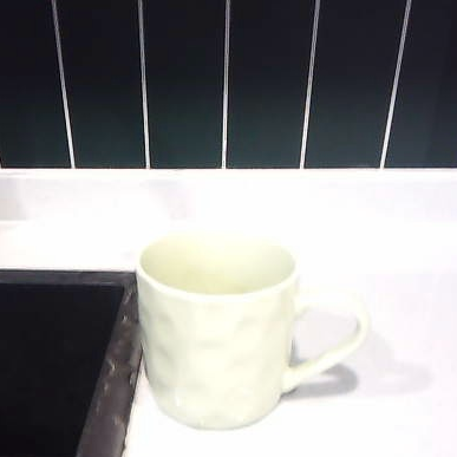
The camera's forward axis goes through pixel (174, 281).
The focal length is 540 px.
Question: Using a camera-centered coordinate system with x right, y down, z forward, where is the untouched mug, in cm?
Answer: 2.2, 0.8, 25.6

